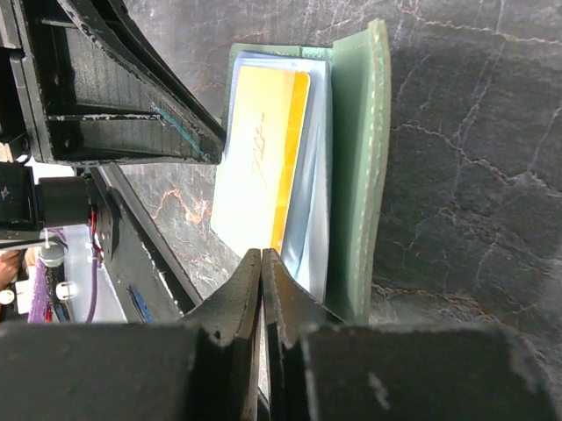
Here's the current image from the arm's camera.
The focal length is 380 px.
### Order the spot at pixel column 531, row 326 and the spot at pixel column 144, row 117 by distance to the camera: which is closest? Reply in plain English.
The spot at pixel column 531, row 326, it seems.

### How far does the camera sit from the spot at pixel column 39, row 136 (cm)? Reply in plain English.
It's about 16.5 centimetres away.

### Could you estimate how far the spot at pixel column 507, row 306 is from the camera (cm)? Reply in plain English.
It's about 10.4 centimetres away.

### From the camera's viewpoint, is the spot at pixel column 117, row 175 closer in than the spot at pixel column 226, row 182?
No

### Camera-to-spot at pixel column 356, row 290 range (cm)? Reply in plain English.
12.8 centimetres.

